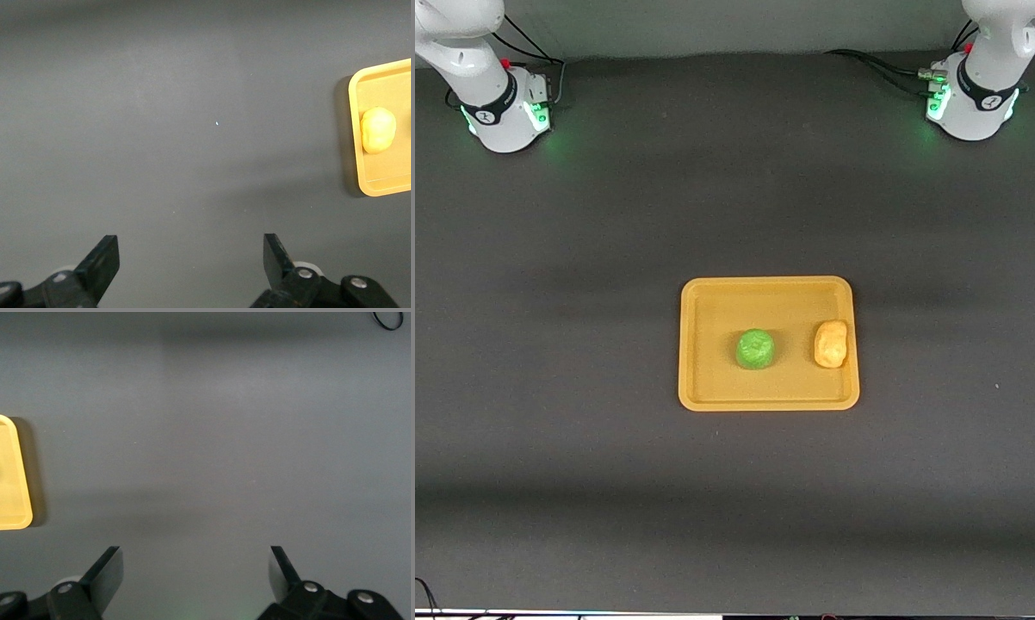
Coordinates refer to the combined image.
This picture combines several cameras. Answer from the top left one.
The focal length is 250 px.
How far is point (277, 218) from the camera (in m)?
0.561
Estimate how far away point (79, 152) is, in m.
0.544
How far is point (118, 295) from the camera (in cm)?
60.4
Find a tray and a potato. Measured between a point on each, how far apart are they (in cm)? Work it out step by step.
Tray: pixel (385, 170), depth ~ 53.5 cm
Potato: pixel (378, 130), depth ~ 47.4 cm
Offset in the image plane ~ 9.9 cm
Depth offset = 53.5 - 47.4 = 6.1 cm
Straight-line distance = sqrt(offset in the image plane**2 + depth offset**2) = sqrt(9.9**2 + 6.1**2) = 11.6 cm
